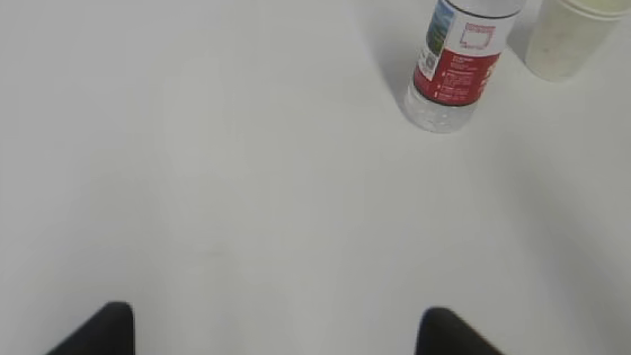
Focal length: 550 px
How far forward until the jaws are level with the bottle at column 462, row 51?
Something like 33.4 cm.
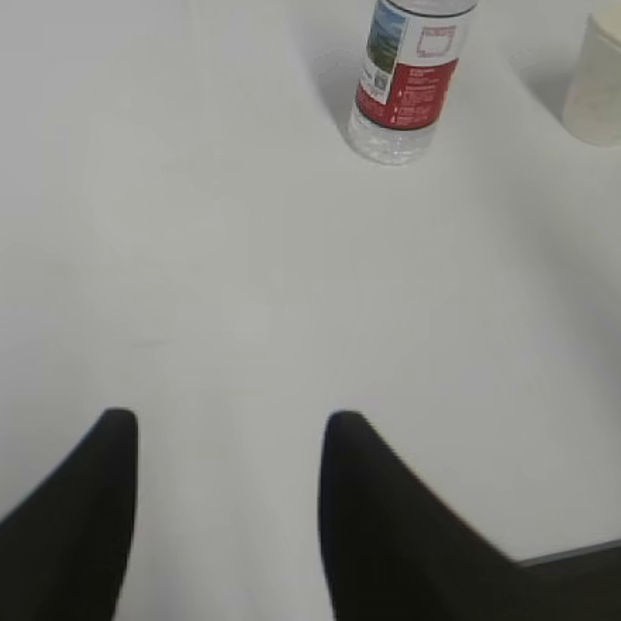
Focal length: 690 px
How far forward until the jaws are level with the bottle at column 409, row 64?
Something like 34.3 cm.
